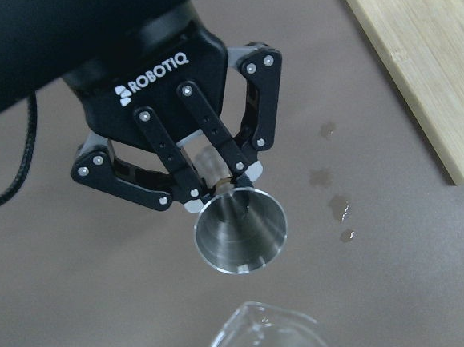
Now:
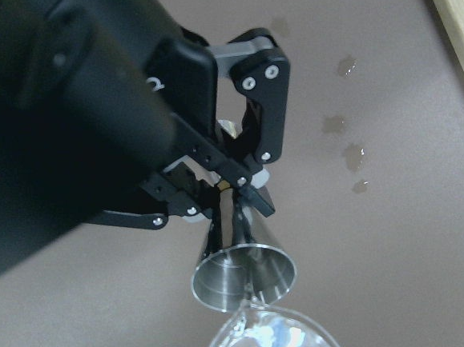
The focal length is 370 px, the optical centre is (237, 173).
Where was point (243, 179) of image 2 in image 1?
[241, 164]
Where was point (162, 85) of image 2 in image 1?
[187, 61]
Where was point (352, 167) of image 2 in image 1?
[337, 216]
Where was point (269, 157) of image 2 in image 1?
[264, 143]
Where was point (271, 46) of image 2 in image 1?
[268, 48]
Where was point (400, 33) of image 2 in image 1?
[371, 106]
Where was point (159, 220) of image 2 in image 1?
[164, 199]
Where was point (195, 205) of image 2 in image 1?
[198, 187]
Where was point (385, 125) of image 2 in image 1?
[365, 180]
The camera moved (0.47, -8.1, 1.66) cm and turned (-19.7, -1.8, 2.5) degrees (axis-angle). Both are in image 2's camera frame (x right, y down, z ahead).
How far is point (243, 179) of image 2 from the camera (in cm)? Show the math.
Match in image 1: (241, 164)
Lens distortion: small
Without the rotation = (241, 164) rotated by (19.7, 1.8, -2.5) degrees = (250, 30)
Disparity in y = 30 - 179 = -149 px
Pixels from centre = 30 - 173 = -143 px
Depth = (focal length * move down - pixels from centre * move ahead) / disparity = (370 * (-8.1) - (-143) * 1.66) / (-149) = (-2997 - (-237.38)) / (-149) = -2759.62 / (-149) = 18.5 cm
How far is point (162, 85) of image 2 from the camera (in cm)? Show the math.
Match in image 1: (187, 61)
Lens distortion: small
Without the rotation = (187, 61) rotated by (19.7, 1.8, -2.5) degrees = (182, -97)
Disparity in y = -97 - 85 = -182 px
Pixels from centre = -97 - 173 = -270 px
Depth = (focal length * move down - pixels from centre * move ahead) / disparity = (370 * (-8.1) - (-270) * 1.66) / (-182) = (-2997 - (-448.2)) / (-182) = -2548.8 / (-182) = 14.0 cm
